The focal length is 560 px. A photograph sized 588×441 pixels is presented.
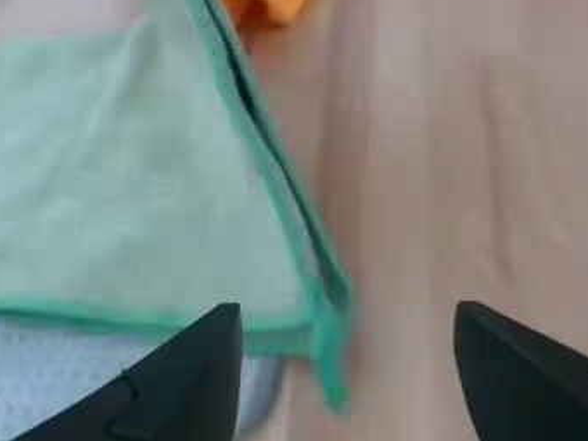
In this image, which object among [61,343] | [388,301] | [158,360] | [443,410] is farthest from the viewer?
[61,343]

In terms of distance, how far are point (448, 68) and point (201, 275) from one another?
0.143 m

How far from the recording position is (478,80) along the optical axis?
0.244 m

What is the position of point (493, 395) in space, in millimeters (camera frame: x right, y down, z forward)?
(32, 28, 88)

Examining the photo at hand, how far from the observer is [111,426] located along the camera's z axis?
61 millimetres

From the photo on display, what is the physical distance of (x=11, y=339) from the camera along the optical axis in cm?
22.6

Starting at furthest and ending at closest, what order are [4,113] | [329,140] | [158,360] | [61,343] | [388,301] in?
1. [4,113]
2. [329,140]
3. [61,343]
4. [388,301]
5. [158,360]

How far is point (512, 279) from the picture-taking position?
18.7 centimetres

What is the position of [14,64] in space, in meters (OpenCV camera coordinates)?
(-0.179, -0.100, 0.361)

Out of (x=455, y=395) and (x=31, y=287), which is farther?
(x=31, y=287)

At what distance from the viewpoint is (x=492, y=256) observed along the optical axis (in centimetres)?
19.4

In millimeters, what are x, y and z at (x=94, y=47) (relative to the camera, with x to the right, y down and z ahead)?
(-121, -105, 343)

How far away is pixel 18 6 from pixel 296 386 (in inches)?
14.81

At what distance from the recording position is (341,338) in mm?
191

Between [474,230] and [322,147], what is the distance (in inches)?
3.06

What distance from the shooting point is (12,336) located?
228 millimetres

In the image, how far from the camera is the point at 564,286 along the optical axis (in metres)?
0.180

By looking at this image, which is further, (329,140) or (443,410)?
(329,140)

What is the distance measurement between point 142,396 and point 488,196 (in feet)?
0.558

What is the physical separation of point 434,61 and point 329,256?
4.41 inches

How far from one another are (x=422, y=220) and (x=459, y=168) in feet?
0.090

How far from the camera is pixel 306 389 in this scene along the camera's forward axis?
0.608 ft
